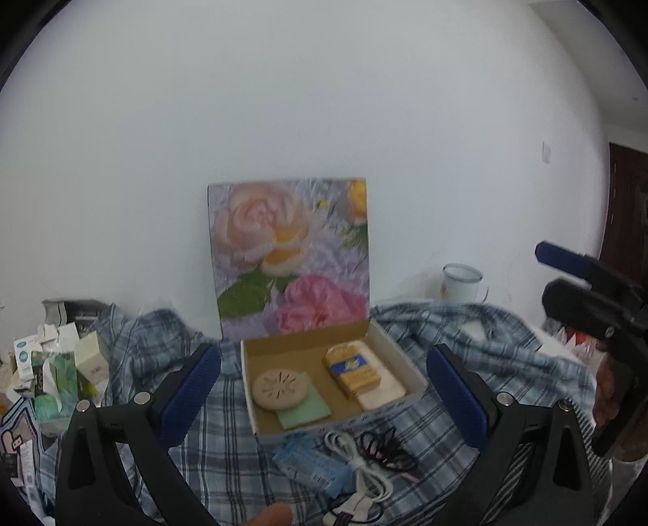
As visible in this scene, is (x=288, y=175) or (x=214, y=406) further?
(x=288, y=175)

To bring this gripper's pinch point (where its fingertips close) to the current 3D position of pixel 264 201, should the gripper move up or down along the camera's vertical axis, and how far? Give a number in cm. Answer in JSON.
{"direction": "up", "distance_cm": 15.8}

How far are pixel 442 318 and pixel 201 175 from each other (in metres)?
0.53

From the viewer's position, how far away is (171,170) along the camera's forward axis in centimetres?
35.7

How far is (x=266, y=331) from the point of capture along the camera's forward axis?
44.5 centimetres

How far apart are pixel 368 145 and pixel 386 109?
0.10m

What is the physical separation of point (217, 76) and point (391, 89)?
1.175 feet

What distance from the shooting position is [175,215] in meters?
0.39

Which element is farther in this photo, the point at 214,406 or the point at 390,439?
the point at 214,406

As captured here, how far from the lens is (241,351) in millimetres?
351

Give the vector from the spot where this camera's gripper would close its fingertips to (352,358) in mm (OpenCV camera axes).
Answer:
(44, 96, 231)

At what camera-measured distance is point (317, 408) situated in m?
0.30

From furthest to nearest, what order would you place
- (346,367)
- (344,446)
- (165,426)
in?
(346,367) > (344,446) > (165,426)

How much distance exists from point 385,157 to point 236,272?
376 millimetres

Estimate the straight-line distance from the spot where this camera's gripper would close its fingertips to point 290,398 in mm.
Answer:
212

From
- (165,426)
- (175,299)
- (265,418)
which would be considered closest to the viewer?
(165,426)

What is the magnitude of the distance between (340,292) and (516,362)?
370mm

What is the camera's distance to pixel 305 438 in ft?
0.83

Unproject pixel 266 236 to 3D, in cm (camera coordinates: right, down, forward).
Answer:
(-9.9, -6.3, 42.2)

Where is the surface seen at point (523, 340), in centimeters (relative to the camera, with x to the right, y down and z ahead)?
(41.6, 14.0, 38.0)

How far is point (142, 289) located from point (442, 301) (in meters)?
0.66

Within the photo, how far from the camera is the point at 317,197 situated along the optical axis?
43.5 centimetres

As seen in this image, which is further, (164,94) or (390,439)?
(164,94)

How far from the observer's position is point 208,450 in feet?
0.75

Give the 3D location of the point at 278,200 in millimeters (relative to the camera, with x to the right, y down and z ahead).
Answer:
(-78, -127, 419)

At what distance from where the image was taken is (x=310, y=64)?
1.173 feet

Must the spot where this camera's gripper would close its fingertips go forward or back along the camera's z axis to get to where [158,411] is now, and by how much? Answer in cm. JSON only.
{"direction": "back", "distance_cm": 7.1}
